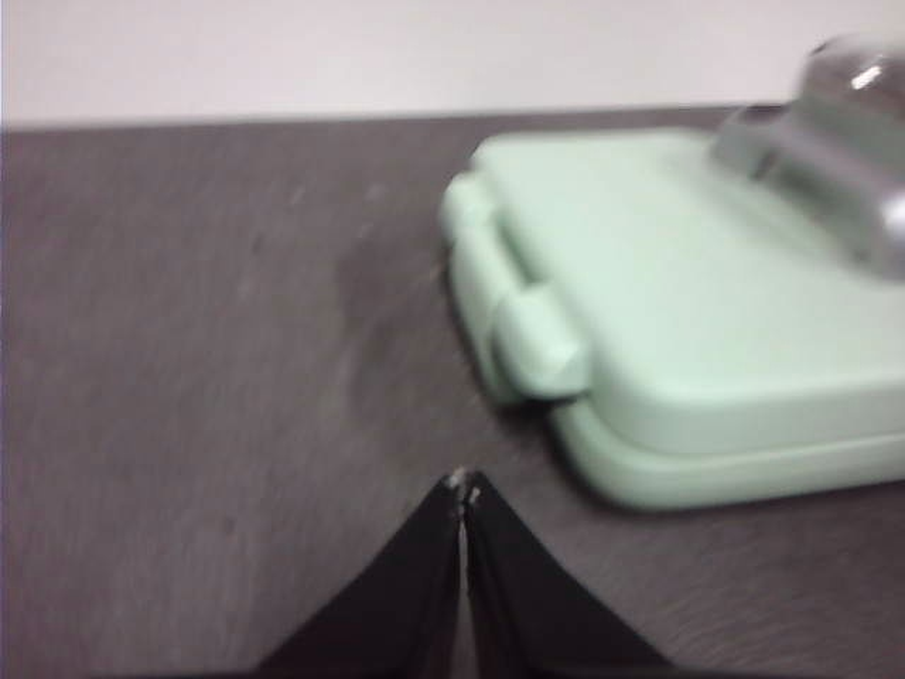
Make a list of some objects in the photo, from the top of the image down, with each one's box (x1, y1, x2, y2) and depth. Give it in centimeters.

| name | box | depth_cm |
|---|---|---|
| gray metallic object | [714, 37, 905, 280] | 30.4 |
| light green plastic case | [441, 129, 905, 508] | 25.0 |

